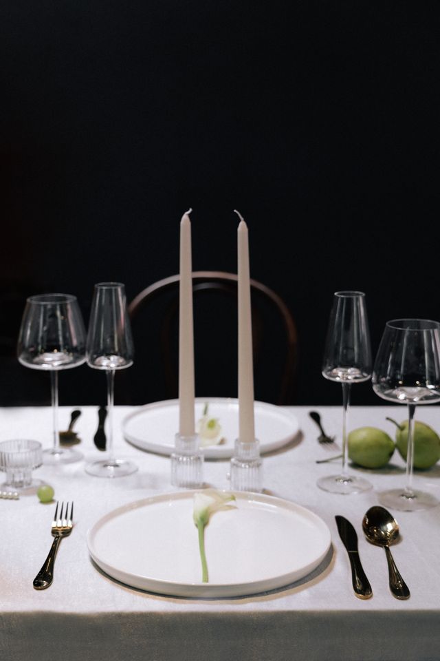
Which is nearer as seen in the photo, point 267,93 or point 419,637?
point 419,637

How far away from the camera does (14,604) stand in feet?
2.92

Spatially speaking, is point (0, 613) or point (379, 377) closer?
point (0, 613)

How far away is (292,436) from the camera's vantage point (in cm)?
146

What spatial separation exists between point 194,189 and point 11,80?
81cm

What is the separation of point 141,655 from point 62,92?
8.50ft

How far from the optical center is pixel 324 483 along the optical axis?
4.17 feet

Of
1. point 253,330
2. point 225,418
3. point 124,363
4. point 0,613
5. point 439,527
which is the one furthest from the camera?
point 253,330

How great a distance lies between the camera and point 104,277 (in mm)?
3203

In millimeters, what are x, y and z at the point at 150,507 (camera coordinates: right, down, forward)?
(-99, 253, 1144)

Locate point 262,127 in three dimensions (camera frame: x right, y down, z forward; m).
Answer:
(0.16, -0.79, 3.10)

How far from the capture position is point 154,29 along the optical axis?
3.01 metres

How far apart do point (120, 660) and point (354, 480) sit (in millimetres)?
529

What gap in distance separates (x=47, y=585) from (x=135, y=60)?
2.50 meters

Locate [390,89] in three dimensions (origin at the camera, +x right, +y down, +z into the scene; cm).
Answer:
(66, -93, 308)

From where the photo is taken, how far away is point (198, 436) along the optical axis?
1.26 m

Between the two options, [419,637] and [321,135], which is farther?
[321,135]

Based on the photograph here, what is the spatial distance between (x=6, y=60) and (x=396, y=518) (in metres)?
2.54

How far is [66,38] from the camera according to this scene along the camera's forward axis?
303 centimetres

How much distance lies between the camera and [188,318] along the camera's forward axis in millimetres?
1218

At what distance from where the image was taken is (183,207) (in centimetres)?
317

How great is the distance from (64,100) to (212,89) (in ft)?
1.88

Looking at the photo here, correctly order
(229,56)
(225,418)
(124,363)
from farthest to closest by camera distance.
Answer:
(229,56)
(225,418)
(124,363)
